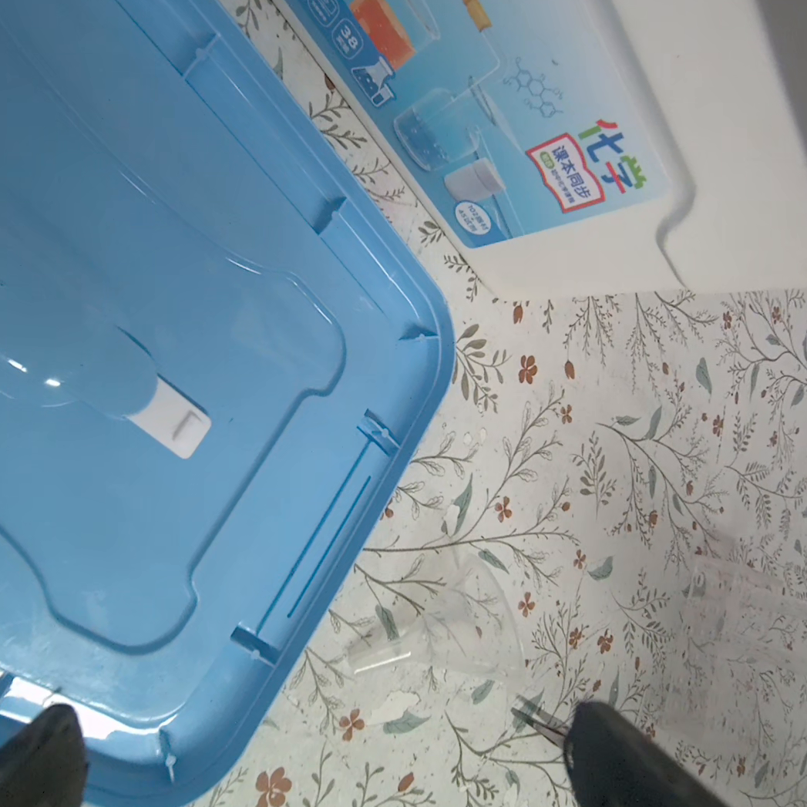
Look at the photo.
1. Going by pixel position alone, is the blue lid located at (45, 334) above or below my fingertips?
Above.
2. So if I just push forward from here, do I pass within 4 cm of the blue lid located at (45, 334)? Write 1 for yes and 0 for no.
0
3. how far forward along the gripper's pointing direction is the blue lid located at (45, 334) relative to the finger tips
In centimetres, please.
Approximately 11.5 cm.
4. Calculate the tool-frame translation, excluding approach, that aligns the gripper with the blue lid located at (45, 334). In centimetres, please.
9.6 cm left, 3.7 cm up.
